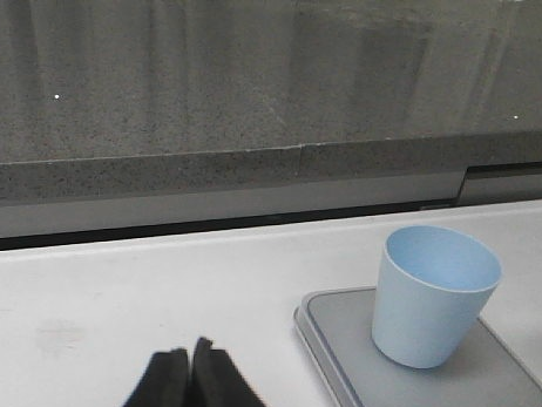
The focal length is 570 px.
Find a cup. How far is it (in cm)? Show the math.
Pixel: (439, 275)
Edge pixels: (393, 359), (457, 231)
Size in the image = √((457 - 393)² + (359 - 231)²) = 143 px
Real size ≈ 10.1 cm
Depth = focal length × real size / size in the image = 570 × 10.1 / 143 = 40.3 cm
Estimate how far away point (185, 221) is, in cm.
62.0
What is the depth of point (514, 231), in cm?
63.5
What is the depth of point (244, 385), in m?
0.102
